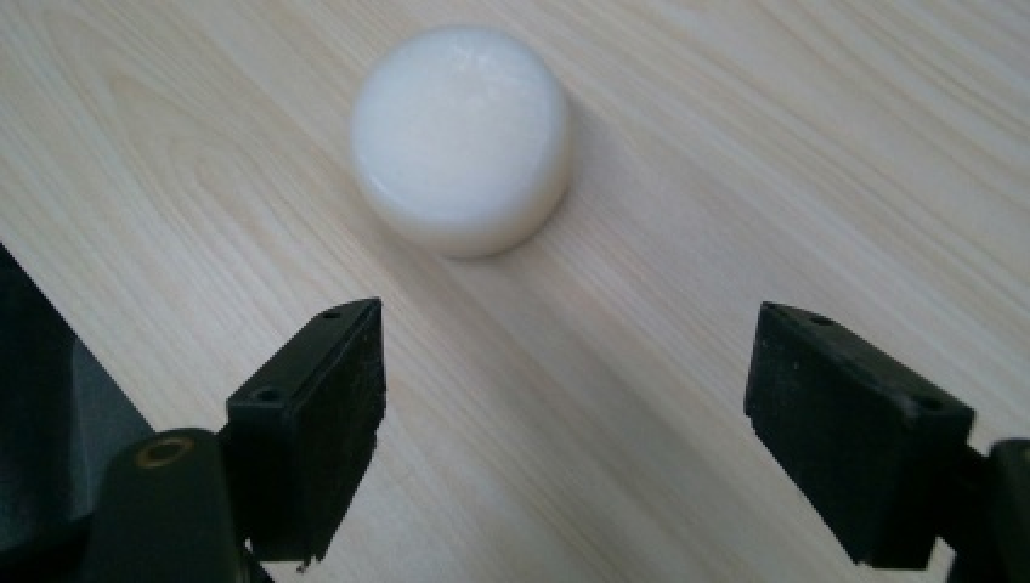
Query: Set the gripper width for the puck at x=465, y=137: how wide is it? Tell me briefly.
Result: That'd be about 7cm.
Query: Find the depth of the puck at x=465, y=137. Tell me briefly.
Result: Approximately 14cm.
